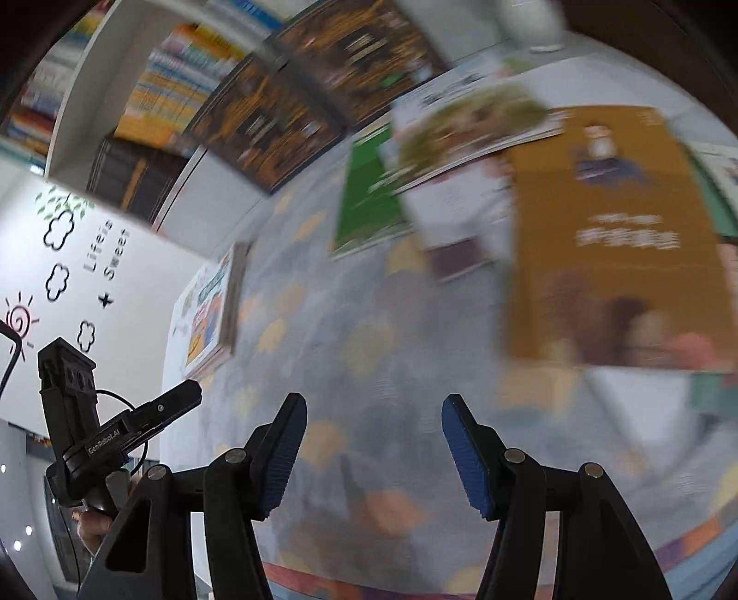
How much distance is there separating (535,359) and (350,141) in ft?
1.413

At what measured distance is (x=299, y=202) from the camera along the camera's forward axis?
1.387 ft

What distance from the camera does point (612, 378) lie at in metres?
0.119

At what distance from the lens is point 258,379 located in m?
0.330

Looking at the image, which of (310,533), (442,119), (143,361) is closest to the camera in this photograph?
(310,533)

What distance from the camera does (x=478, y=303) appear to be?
193 mm

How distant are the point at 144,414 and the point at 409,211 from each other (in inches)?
10.95

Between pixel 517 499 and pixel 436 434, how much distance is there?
0.440 feet

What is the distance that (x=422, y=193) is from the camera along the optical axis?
250mm

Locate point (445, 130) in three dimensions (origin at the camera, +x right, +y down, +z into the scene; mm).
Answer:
(80, -205, 244)

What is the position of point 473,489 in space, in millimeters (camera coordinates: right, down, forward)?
(31, 50, 72)

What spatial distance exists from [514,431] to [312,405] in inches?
7.14

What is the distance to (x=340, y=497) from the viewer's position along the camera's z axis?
0.695 feet

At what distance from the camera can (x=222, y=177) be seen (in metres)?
0.473

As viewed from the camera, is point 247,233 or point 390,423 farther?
point 247,233

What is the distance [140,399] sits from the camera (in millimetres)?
1151

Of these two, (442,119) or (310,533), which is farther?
(442,119)

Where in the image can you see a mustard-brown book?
(614,240)
